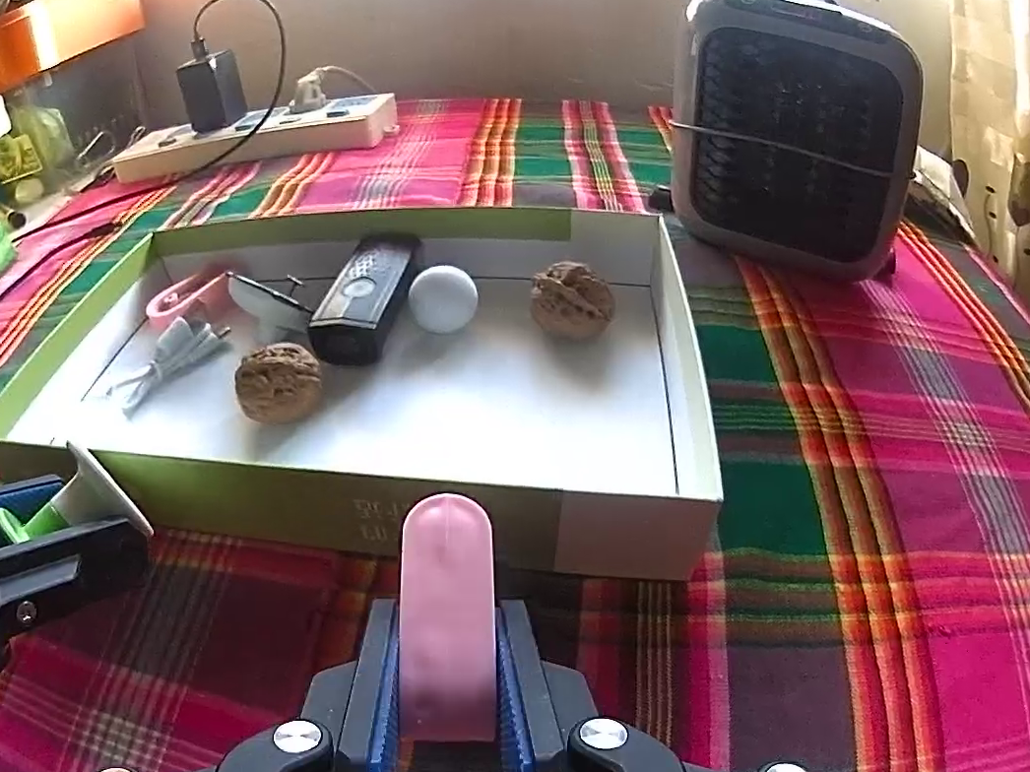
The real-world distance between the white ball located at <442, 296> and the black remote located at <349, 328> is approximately 1.5 inches.
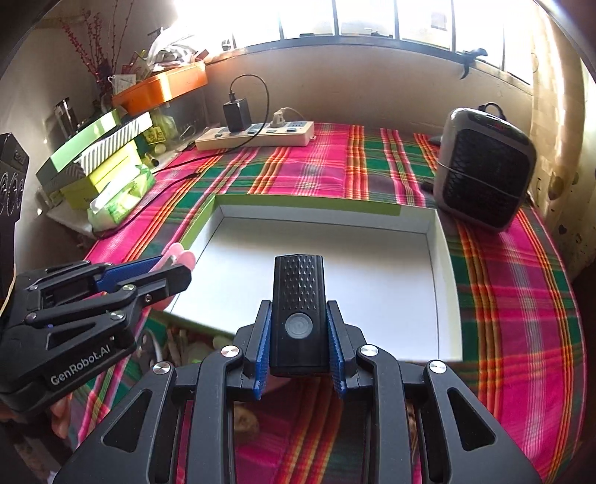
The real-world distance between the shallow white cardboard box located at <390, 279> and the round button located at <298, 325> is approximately 4.7 inches.
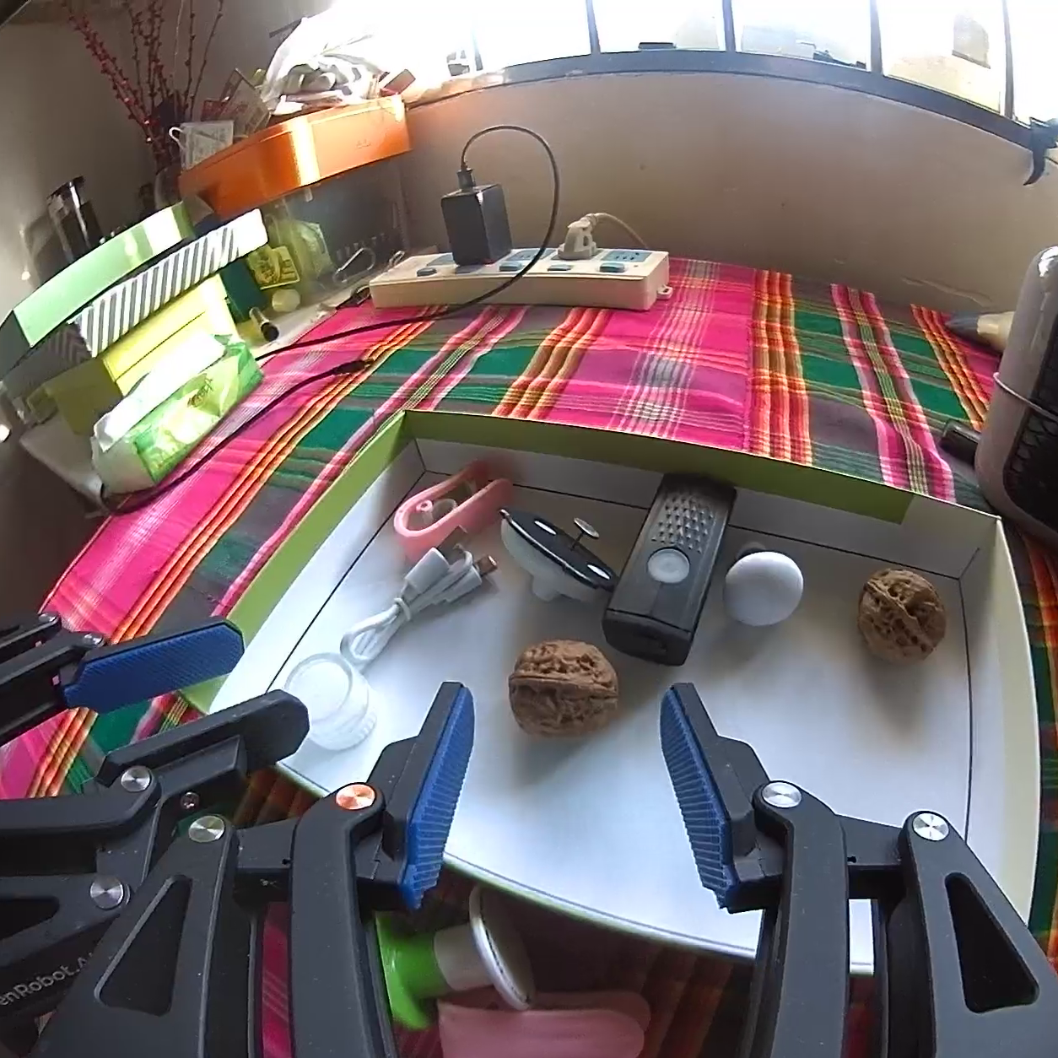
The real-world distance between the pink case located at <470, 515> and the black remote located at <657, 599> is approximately 3.1 inches.
